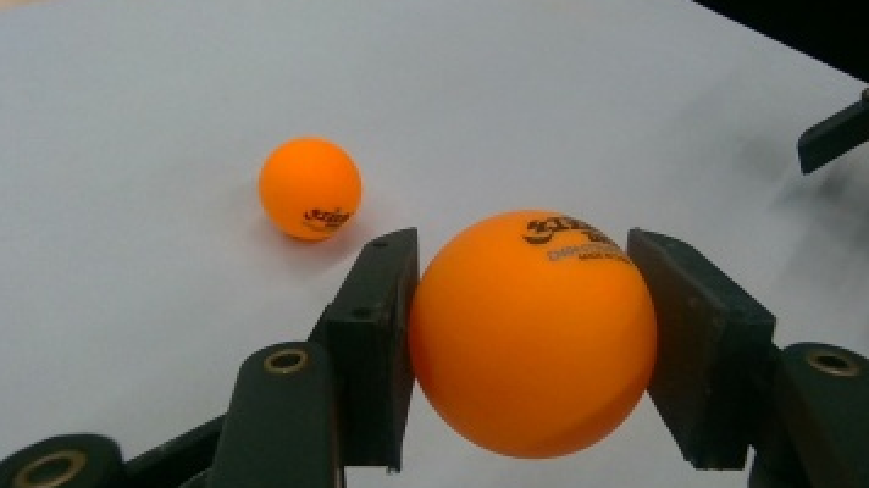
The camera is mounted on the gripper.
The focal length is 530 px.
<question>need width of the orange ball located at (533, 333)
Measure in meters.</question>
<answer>0.041 meters</answer>
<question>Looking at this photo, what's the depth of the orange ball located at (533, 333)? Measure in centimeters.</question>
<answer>7.9 centimeters</answer>
